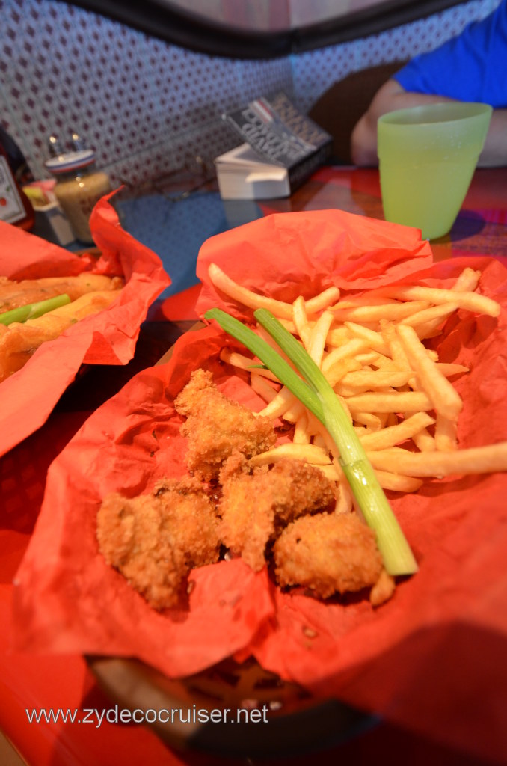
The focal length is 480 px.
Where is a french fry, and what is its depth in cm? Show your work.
Position in the image: (443, 297)
Edge pixels: (375, 291), (499, 307)
Size in the image = sqrt((499 - 375)^2 + (307 - 291)^2) = 125 px
Actual size ≈ 7.1 cm
Depth = focal length * actual size / size in the image = 480 * 7.1 / 125 = 27.3 cm
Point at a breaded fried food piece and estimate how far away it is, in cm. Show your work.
Position in the image: (159, 538)
Edge pixels: (117, 568), (211, 503)
Size in the image = sqrt((211 - 117)^2 + (568 - 503)^2) = 114 px
Actual size ≈ 5.2 cm
Depth = focal length * actual size / size in the image = 480 * 5.2 / 114 = 21.9 cm
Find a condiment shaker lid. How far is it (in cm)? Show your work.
Position in the image: (70, 161)
Edge pixels: (45, 167), (94, 155)
Size in the image = sqrt((94 - 45)^2 + (167 - 155)^2) = 50 px
Actual size ≈ 4.8 cm
Depth = focal length * actual size / size in the image = 480 * 4.8 / 50 = 46.1 cm
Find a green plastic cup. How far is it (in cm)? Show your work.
Position in the image: (430, 162)
Edge pixels: (407, 225), (452, 101)
Size in the image = sqrt((452 - 407)^2 + (225 - 101)^2) = 132 px
Actual size ≈ 10.2 cm
Depth = focal length * actual size / size in the image = 480 * 10.2 / 132 = 37.1 cm
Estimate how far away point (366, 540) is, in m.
0.209
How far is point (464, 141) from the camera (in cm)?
35.0
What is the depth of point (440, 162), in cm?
36.1
